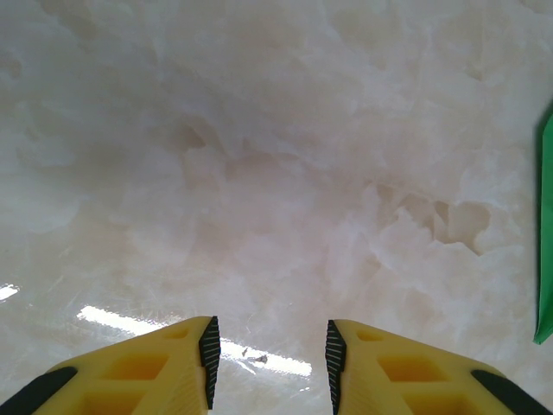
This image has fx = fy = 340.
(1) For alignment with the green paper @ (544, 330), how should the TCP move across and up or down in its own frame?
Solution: 17.5 cm to the right, then 9.3 cm down
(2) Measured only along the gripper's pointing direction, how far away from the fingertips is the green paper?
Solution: Around 9.3 cm
